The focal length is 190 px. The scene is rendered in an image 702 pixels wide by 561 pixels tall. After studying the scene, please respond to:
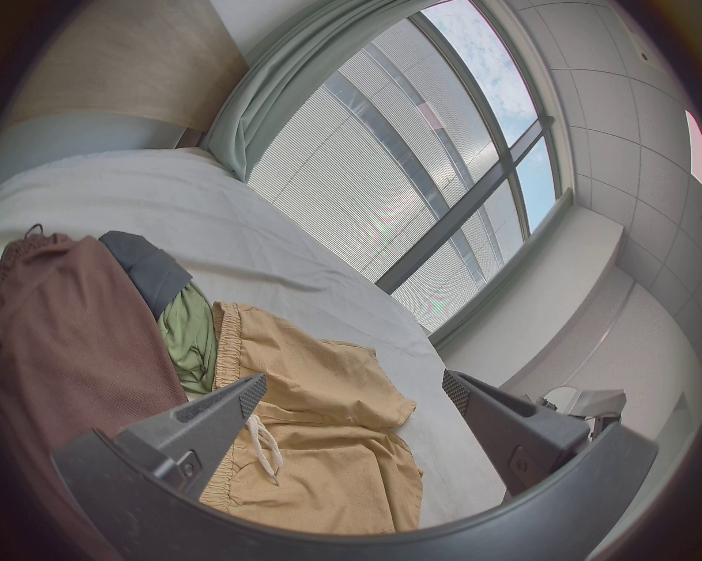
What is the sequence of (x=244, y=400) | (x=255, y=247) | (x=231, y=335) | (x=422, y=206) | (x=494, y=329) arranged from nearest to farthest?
(x=244, y=400) → (x=231, y=335) → (x=255, y=247) → (x=422, y=206) → (x=494, y=329)

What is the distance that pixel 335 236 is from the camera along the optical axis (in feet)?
4.231

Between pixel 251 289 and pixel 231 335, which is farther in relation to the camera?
pixel 251 289

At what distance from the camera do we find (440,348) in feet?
6.443

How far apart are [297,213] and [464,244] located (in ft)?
4.624

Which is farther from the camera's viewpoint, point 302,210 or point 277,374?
point 302,210

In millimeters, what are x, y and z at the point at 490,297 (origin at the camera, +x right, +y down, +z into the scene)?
(1538, 184, 1783)

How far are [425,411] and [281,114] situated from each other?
4.515 ft

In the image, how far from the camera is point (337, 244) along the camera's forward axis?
1326 millimetres

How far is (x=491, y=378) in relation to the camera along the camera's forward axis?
1.482 meters

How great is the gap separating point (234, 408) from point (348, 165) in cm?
124.3

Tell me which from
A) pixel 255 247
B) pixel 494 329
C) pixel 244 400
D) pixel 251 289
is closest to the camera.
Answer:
pixel 244 400

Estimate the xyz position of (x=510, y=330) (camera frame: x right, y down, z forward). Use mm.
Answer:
(1657, 510, 1559)

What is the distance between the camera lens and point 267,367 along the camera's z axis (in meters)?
0.221

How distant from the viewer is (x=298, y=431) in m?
0.212

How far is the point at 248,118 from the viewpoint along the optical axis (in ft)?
2.121

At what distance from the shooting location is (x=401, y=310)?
4.679 ft

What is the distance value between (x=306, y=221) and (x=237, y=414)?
1214mm

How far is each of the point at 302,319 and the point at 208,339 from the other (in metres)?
0.255

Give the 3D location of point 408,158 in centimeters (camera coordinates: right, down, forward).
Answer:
(38.9, -82.6, 111.3)

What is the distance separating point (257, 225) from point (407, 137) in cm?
110.3

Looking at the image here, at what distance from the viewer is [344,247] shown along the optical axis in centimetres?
136.0

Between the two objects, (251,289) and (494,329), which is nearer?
(251,289)
